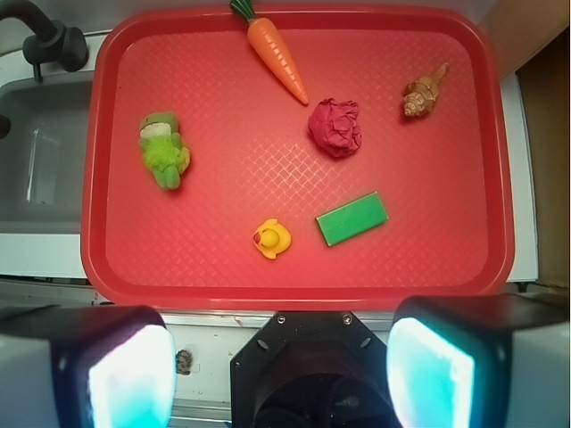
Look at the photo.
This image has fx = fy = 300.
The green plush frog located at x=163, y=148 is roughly 4 centimeters across.
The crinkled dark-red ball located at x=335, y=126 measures 5 centimeters across.
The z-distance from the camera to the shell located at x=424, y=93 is 27 centimeters.
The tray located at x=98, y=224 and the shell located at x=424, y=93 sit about 35 centimeters from each other.
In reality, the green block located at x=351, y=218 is 3 centimeters wide.
